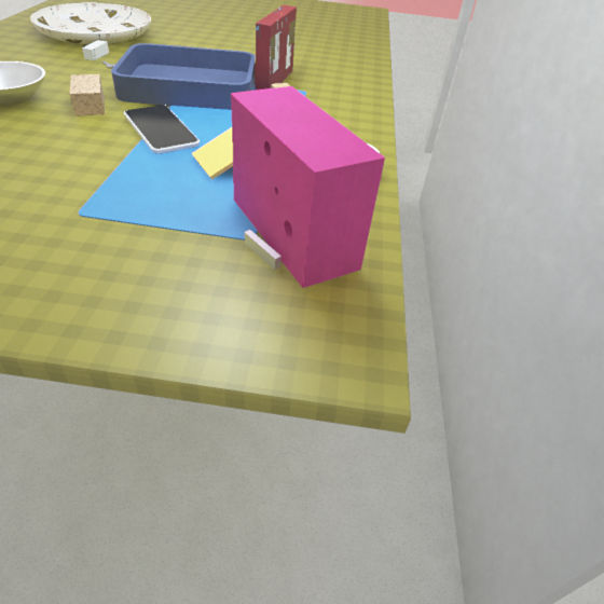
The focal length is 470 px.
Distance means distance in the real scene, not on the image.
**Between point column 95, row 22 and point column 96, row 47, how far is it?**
254 millimeters.

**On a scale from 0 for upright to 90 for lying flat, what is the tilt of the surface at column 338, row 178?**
0 degrees.

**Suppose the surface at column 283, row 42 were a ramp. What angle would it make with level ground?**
90 degrees.

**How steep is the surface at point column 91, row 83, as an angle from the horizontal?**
0 degrees.

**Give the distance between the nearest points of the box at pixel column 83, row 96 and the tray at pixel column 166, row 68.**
21 millimeters.

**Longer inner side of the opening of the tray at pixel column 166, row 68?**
228 millimeters.

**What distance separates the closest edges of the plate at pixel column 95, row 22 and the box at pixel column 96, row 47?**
10 millimeters.

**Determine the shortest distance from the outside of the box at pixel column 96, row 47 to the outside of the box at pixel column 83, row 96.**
189 millimeters.

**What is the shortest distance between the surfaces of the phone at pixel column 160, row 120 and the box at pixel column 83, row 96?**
35 millimeters.

